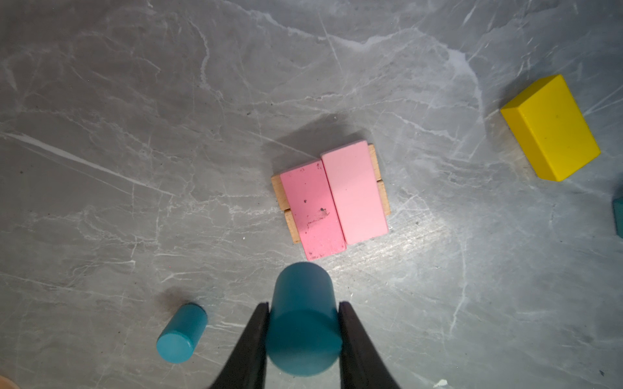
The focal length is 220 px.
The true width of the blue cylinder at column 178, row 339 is 2.8 centimetres.
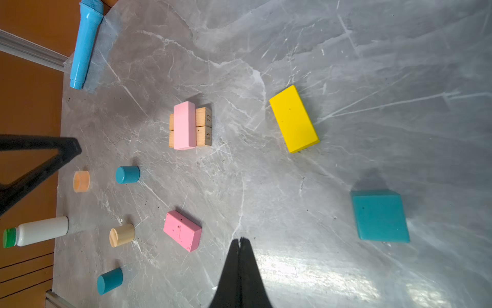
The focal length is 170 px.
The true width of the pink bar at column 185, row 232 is 3.3 centimetres.
